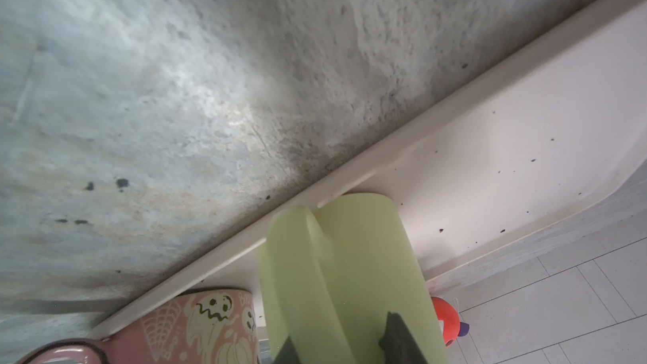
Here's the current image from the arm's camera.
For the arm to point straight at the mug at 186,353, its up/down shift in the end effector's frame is 0.059 m down.
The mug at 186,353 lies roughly 0.110 m from the fingertips.
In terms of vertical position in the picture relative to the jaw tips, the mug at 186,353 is further down.
